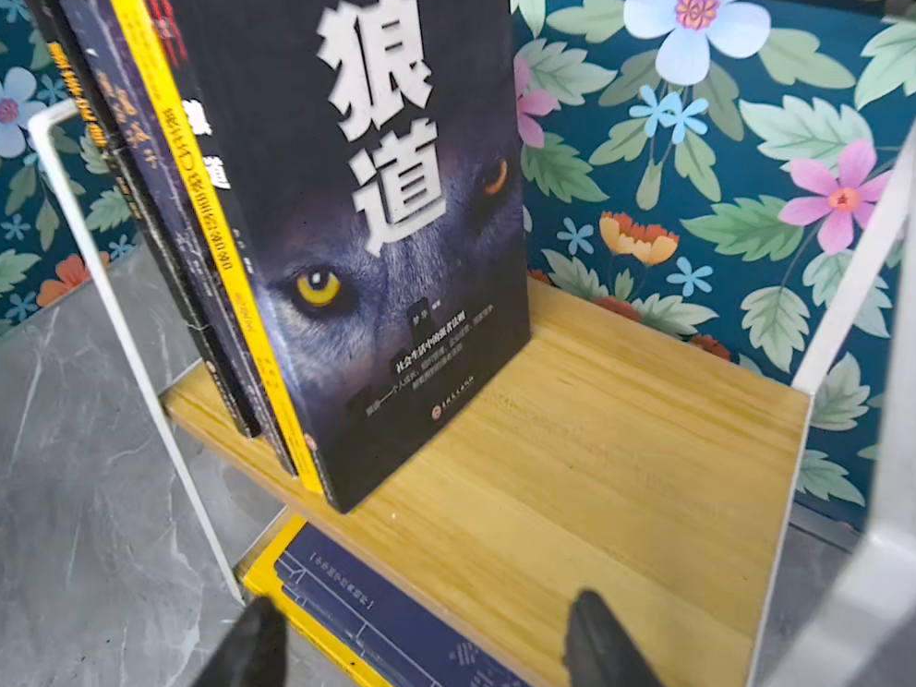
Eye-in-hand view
- The black book located at [355, 234], left or right of the fingertips, and how much?
[1] right by 2.2 centimeters
[2] left by 2.2 centimeters
- 2
- How far must the end effector move forward until its tips are level with the black book located at [355, 234]?
[1] 36.7 centimeters
[2] 24.7 centimeters
[3] 16.7 centimeters
- 3
